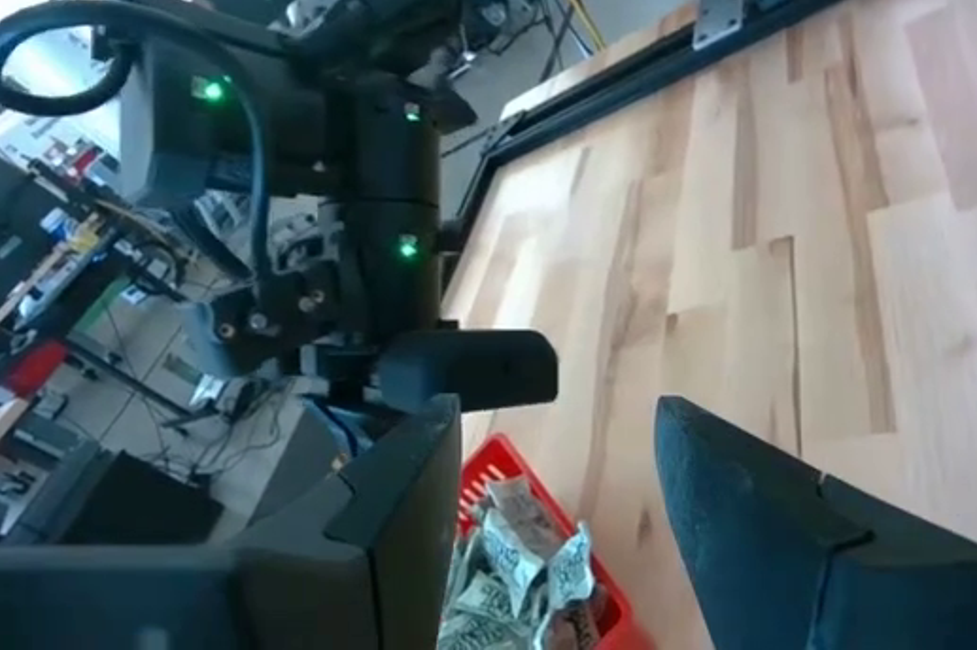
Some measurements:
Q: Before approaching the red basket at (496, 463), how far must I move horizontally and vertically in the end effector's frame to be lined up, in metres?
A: Left: 0.016 metres; down: 0.159 metres
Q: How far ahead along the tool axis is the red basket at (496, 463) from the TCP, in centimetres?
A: Around 22.7 centimetres
